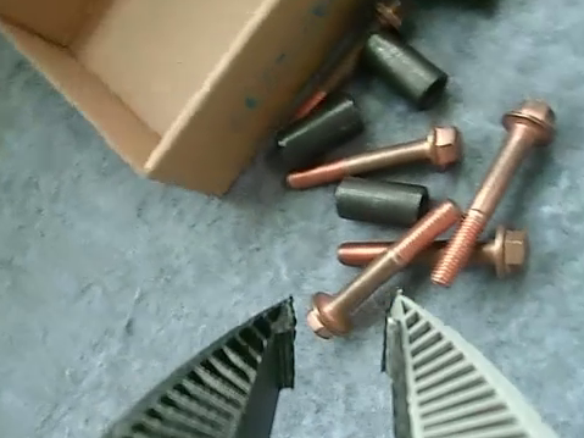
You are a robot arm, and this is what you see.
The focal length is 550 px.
<question>Check whether the distance from the camera to the point at [334, 31] exceeds 47 centimeters.</question>
<answer>No</answer>
<question>Camera-to-point at [461, 209] range (centimetres)? Tell me briefly.</question>
<answer>Close to 21.3 centimeters.</answer>
<question>What is the depth value of the cardboard box at [266, 70] (centimetres)? Tell me briefly.</question>
<answer>About 22.2 centimeters from the camera.</answer>
